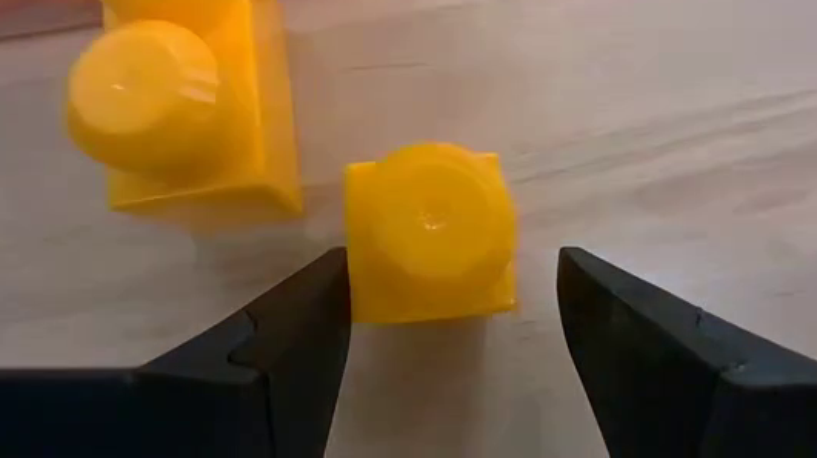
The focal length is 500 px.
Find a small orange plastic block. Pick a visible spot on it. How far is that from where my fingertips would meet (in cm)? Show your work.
Where the fingertips would meet: at (461, 272), depth: about 11.0 cm
Small orange plastic block: at (428, 202), depth: about 8.8 cm
Forward = object depth - fingertip depth = 8.8 - 11.0 = -2.2 cm
Right of the fingertips: about -0.8 cm
Down from the fingertips: about -1.6 cm
Distance = sqrt(forward^2 + right^2 + down^2) = sqrt((-2.2)^2 + (-0.8)^2 + (-1.6)^2) = 2.8 cm
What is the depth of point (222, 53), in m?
0.101
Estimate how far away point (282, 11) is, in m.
0.148
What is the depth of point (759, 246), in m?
0.135
